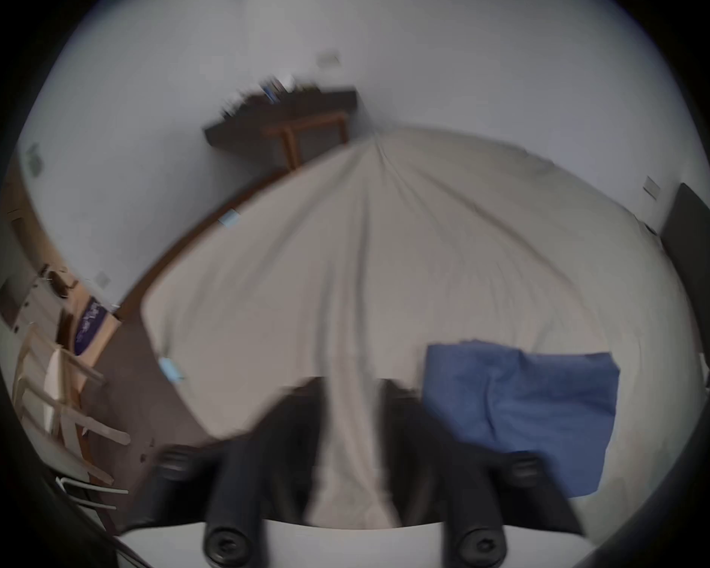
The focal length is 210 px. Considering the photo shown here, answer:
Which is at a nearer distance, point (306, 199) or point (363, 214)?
point (363, 214)

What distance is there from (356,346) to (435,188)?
1.626 ft

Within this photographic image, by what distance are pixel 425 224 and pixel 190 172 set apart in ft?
5.40

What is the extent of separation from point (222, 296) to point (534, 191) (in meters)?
0.98

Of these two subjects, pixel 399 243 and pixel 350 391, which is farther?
pixel 399 243

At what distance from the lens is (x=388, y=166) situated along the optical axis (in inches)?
26.51

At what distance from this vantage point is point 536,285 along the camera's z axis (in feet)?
0.91

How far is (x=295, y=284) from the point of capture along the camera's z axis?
1.077ft

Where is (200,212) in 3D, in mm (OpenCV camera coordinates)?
(-1182, -550, 1310)

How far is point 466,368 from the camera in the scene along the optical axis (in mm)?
202

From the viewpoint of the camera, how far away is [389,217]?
0.44 metres

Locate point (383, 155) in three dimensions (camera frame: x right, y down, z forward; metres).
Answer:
(0.115, -0.528, 0.776)

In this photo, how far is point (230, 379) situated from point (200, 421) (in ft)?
0.25

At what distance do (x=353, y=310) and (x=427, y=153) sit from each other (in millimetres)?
852

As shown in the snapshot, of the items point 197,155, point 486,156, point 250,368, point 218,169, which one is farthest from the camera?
point 218,169

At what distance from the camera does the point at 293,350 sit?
254 mm

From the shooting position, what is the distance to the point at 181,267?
0.42 m

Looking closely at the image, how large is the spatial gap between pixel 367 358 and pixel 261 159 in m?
1.96

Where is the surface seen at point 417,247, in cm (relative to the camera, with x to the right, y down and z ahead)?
(11.1, -6.5, 36.3)

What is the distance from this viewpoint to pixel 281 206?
52.9 cm

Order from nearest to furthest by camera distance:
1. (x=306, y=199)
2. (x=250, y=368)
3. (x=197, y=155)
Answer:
(x=250, y=368), (x=306, y=199), (x=197, y=155)

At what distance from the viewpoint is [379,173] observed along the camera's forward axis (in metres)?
0.62

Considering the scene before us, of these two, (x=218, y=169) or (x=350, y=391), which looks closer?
(x=350, y=391)
